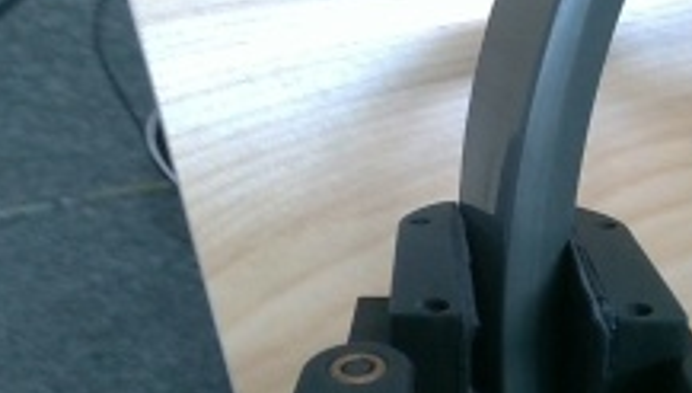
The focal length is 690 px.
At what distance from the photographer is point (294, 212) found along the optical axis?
0.229m

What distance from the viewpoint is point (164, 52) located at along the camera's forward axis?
22.7 cm

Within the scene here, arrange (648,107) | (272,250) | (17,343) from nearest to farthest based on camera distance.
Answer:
(272,250)
(648,107)
(17,343)

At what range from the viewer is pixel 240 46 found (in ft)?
0.755

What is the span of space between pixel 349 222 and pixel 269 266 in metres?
0.029

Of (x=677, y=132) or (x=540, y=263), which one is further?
(x=677, y=132)

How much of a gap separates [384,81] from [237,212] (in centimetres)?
6.5

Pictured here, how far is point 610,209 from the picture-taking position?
0.243 meters

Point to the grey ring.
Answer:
(537, 158)

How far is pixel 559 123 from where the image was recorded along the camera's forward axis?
85 mm

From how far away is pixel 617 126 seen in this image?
246mm

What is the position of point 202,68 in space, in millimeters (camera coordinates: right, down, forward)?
(-44, -40, 228)

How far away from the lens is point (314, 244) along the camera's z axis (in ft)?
0.751

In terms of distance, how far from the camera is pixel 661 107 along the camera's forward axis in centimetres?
24.8

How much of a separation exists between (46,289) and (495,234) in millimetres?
826

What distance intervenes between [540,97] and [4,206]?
0.845m

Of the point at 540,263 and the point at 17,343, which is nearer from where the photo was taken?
the point at 540,263

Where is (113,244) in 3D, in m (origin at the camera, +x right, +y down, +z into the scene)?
(-0.264, 0.057, 0.841)
